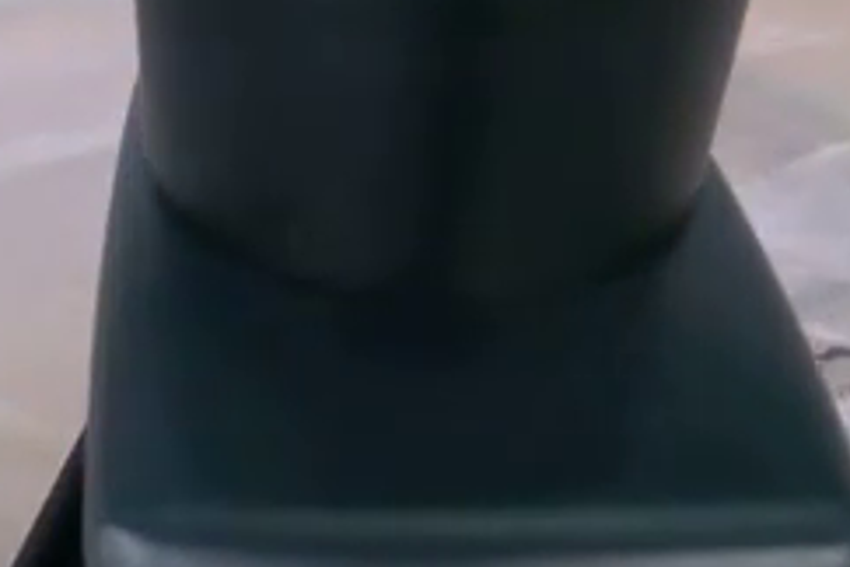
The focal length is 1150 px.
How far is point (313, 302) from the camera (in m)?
0.061
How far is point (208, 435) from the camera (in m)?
0.055
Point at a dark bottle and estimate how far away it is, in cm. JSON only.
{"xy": [480, 533], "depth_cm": 5.2}
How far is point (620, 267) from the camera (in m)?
0.063
